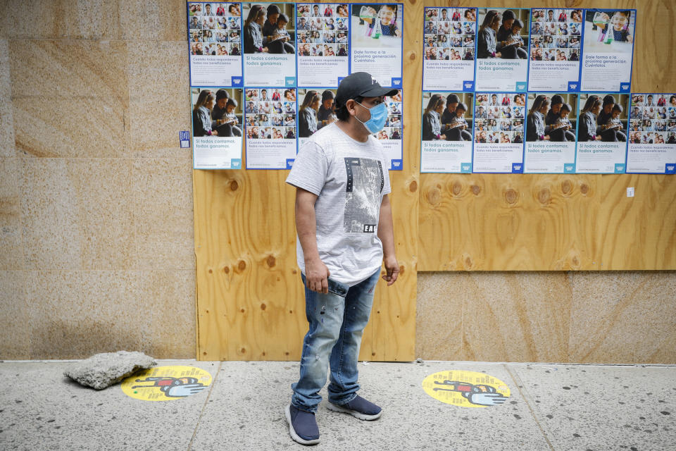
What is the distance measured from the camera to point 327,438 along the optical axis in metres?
2.72

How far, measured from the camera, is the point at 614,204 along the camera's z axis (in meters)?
3.58

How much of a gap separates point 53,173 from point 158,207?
78 cm

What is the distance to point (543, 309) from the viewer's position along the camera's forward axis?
12.1 feet

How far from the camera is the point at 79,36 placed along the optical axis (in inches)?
133

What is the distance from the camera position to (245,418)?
2.91 meters

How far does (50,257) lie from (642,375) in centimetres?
446

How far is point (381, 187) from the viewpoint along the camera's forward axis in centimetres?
279

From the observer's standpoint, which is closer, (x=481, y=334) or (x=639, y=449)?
(x=639, y=449)

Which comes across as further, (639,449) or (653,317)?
(653,317)

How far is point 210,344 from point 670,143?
12.2 feet

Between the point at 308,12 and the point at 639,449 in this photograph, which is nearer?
the point at 639,449

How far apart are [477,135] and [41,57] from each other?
10.4 feet

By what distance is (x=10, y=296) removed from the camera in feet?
11.8

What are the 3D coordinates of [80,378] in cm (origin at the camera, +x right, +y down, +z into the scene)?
(-173, 103, 324)

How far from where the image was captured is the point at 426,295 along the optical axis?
3684 mm

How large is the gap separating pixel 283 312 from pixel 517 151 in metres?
2.10

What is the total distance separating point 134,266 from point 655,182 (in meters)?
3.92

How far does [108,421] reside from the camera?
112 inches

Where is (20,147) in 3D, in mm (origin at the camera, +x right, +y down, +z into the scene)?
(-2285, -561, 3469)

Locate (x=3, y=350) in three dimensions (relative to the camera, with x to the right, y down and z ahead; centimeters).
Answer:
(-252, 94, 363)
